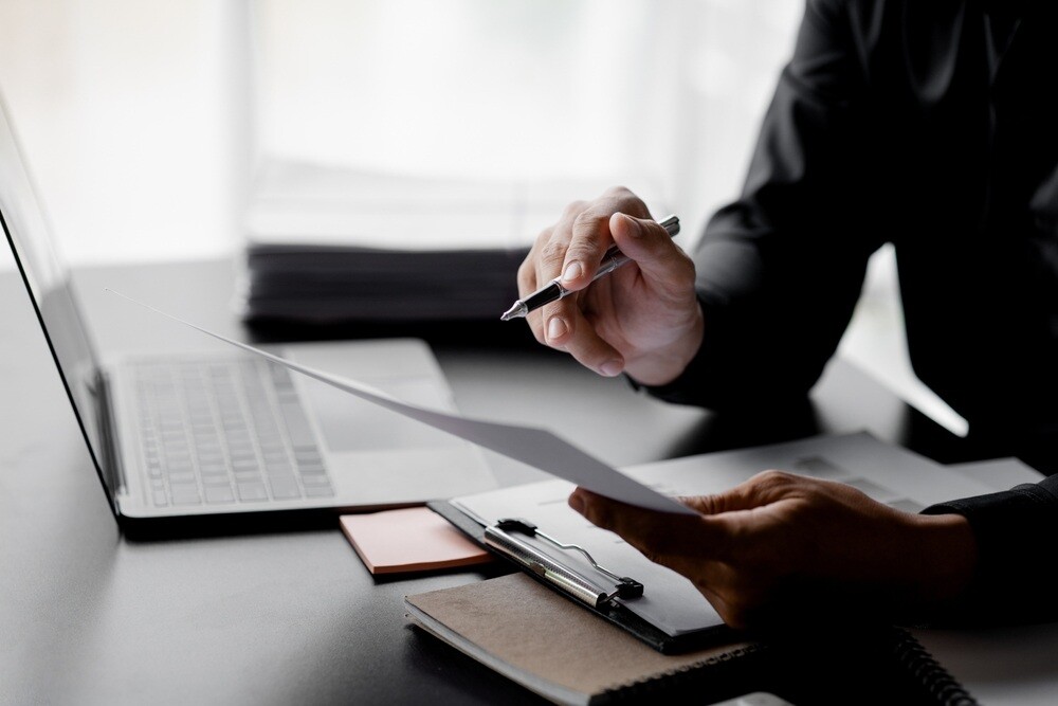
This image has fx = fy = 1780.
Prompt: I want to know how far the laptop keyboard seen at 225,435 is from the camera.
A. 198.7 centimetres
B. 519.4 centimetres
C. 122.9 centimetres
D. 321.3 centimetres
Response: C

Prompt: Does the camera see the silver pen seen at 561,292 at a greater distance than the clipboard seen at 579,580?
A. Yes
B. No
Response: A

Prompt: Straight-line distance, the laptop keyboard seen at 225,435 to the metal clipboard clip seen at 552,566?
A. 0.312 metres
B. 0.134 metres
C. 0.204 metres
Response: A

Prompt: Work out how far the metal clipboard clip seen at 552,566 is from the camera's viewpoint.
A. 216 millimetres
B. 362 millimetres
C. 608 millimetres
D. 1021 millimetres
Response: D

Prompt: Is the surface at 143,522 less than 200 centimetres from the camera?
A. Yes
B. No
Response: A

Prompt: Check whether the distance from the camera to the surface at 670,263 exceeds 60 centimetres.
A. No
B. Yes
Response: B

